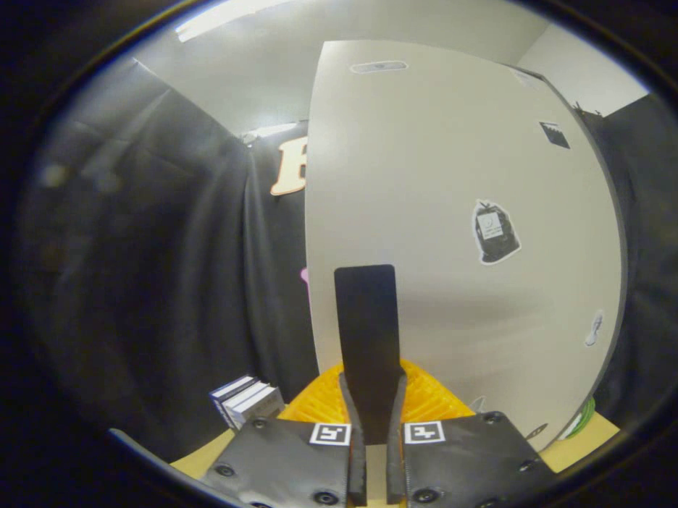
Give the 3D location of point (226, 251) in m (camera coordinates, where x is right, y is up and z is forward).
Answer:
(-0.397, 0.014, 0.769)

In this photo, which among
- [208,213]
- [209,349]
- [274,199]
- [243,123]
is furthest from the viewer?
[243,123]

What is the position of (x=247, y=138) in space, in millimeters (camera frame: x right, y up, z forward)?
(-480, 653, 990)

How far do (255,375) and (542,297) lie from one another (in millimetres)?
882

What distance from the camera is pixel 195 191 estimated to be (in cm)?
65.7

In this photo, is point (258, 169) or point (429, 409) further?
point (258, 169)

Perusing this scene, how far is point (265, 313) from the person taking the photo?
2.550 ft

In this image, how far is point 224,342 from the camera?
0.661 meters

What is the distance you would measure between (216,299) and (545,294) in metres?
0.798

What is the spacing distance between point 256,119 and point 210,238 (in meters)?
1.965

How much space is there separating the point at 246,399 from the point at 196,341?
11.31 inches

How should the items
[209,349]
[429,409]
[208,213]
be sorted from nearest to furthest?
[429,409]
[209,349]
[208,213]

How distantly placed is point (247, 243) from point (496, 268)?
33.24 inches

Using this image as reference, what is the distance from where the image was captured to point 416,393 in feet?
0.301

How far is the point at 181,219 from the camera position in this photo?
0.599m

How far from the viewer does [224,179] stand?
79.3cm

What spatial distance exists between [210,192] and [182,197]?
0.424 feet

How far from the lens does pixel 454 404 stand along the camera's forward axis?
7.4 centimetres

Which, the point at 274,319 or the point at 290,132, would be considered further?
the point at 290,132

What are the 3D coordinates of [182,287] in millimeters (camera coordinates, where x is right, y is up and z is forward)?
(-462, -102, 575)

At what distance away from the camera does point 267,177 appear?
916mm

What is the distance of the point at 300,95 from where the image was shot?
1.636 m

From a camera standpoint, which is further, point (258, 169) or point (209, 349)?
point (258, 169)
